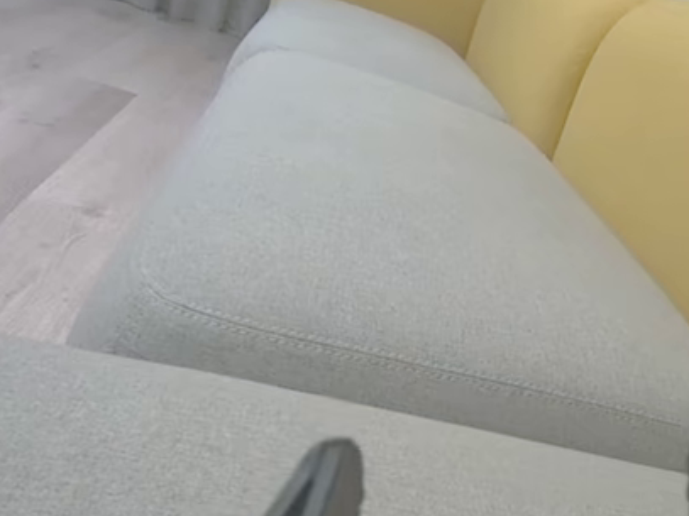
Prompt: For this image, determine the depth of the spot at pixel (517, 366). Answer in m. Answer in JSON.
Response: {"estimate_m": 0.61}

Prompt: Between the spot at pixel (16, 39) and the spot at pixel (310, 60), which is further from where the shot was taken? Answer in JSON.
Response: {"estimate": "spot at pixel (16, 39)"}

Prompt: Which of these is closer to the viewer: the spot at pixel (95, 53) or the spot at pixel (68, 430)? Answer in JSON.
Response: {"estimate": "spot at pixel (68, 430)"}

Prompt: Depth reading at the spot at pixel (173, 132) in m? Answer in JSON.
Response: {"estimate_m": 2.19}

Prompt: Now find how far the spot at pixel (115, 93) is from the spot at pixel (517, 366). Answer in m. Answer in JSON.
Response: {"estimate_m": 1.95}

